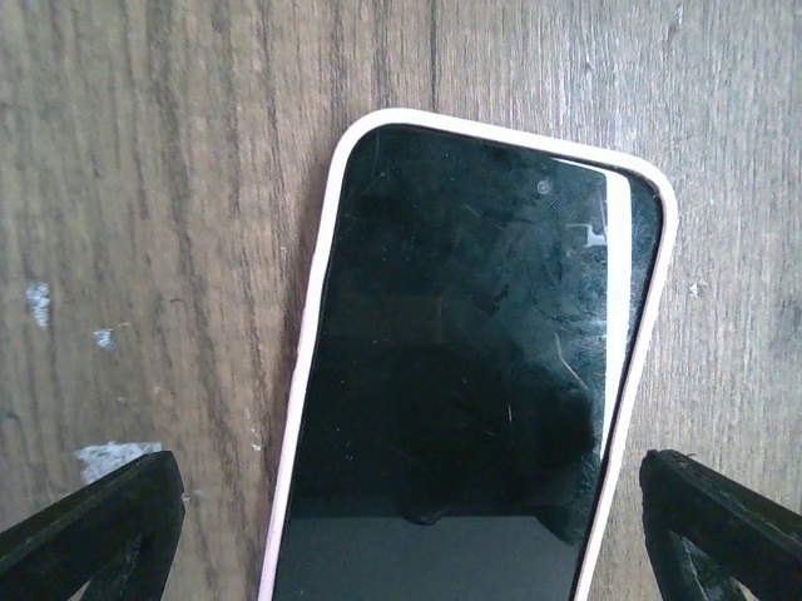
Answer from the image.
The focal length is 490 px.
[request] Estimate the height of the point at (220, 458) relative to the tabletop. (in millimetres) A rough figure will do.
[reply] About 0 mm
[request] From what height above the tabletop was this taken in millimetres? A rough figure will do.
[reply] About 116 mm
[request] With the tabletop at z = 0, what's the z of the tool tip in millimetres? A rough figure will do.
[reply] About 26 mm
